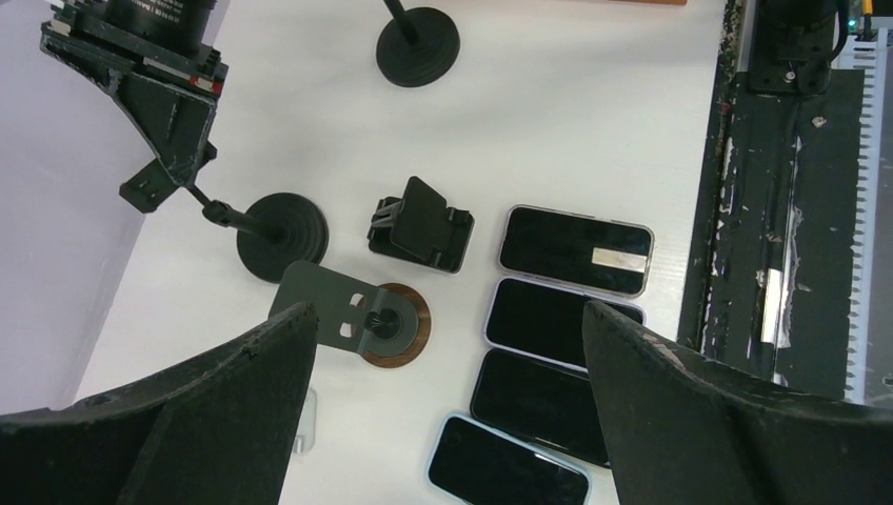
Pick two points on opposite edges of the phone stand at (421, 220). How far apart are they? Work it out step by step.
Real size ≈ 10.5 cm
Endpoints: (377, 209), (470, 234)
Size in pixels = √((470 - 377)² + (234 - 209)²) = 96 px
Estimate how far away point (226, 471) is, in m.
0.088
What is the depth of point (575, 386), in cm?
43.6
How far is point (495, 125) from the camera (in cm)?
53.8
